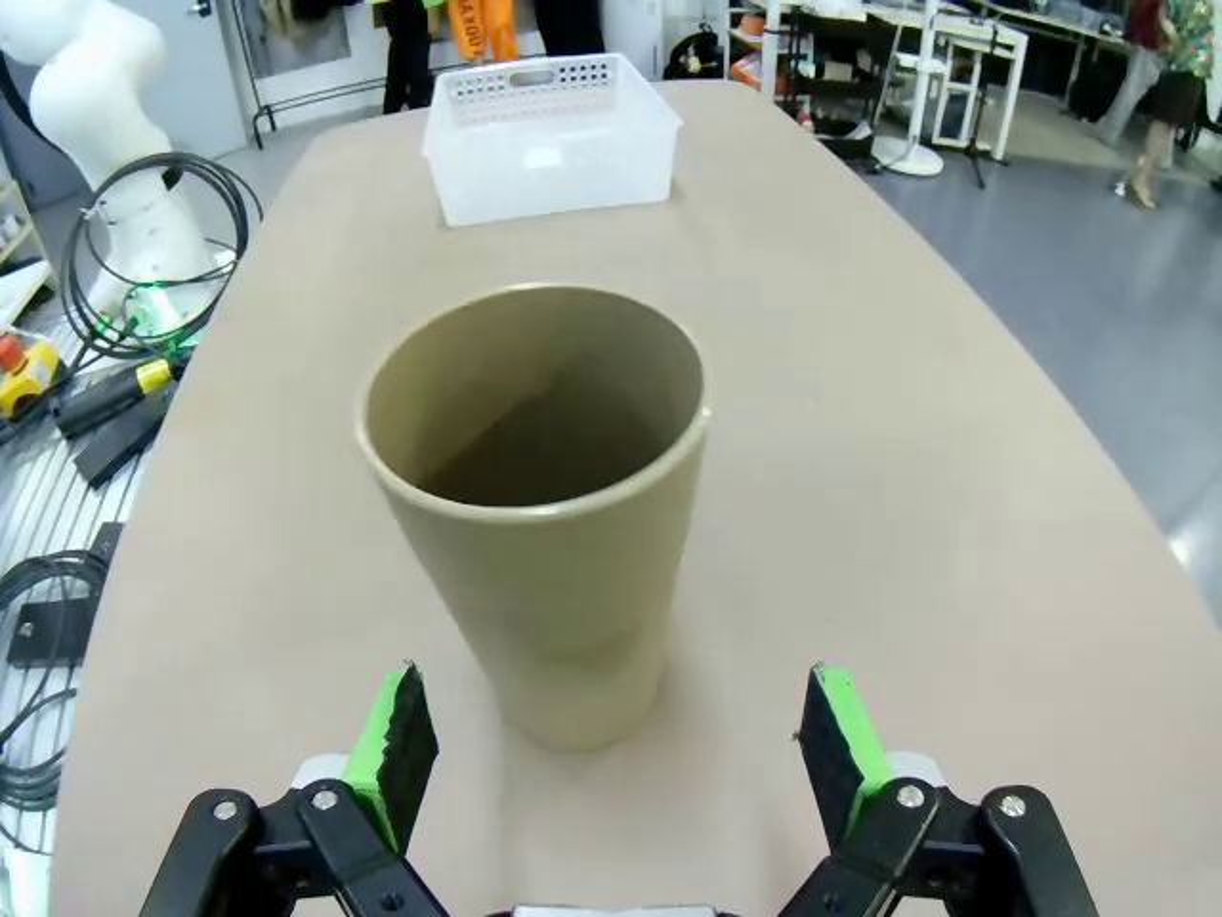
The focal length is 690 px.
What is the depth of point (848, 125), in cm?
259.4
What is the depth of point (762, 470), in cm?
35.0
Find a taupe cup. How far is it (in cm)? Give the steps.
Position in the image: (531, 425)
Edge pixels: (487, 675), (557, 288)
Apparent span = sqrt((557 - 487)^2 + (675 - 288)^2) = 393 px
Real span: about 12.1 cm
Distance = focal length * real span / apparent span = 690 * 12.1 / 393 = 21.2 cm
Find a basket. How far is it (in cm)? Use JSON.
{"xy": [537, 157], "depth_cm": 51.3}
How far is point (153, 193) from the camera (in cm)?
60.5
